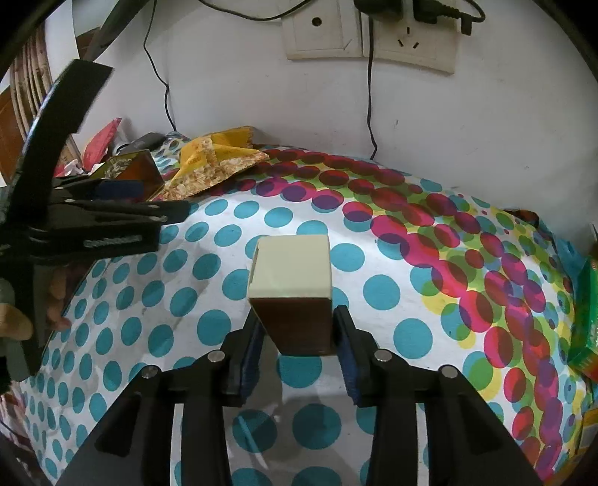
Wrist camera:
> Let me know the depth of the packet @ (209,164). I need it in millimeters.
about 206mm
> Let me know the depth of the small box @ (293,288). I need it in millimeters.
about 74mm
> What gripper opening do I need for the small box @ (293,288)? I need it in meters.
about 0.027m
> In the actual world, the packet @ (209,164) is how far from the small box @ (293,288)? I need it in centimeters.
about 18.7cm
